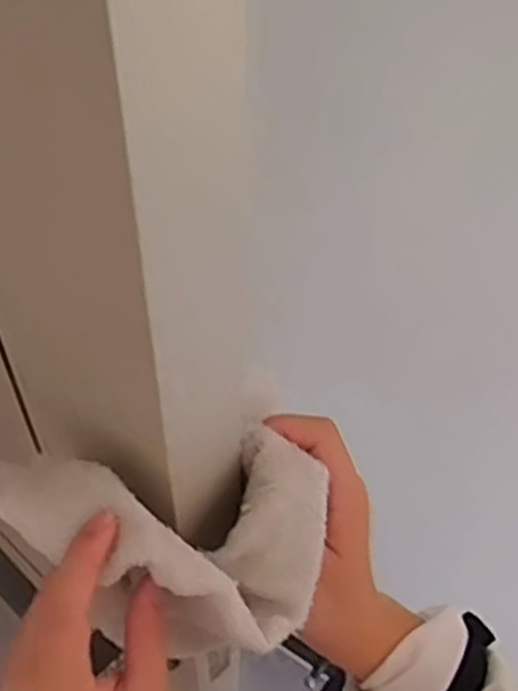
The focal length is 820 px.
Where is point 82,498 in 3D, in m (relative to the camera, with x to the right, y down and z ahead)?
(-0.075, 0.065, 0.341)

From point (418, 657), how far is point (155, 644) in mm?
149

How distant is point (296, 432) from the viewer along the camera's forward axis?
404 millimetres

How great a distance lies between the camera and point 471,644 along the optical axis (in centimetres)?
43.1

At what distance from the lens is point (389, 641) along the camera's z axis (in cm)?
42.1

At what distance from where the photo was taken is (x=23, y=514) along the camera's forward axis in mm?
345

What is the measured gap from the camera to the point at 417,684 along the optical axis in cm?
41.1

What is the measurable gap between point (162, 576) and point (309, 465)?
3.77 inches

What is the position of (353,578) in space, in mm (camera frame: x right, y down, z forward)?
(48, 119, 409)

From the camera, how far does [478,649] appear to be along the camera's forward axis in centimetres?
43.3

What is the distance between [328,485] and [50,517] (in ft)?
0.44

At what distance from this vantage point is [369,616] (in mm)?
417

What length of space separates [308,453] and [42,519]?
13.4 centimetres

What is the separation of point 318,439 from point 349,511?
0.133 ft

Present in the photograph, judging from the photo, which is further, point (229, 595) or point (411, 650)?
point (411, 650)

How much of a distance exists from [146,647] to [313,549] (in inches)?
3.62

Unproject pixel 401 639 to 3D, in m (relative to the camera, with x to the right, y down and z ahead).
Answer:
(0.076, 0.158, 0.433)

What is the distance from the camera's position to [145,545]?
12.98 inches

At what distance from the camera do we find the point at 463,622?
443 millimetres
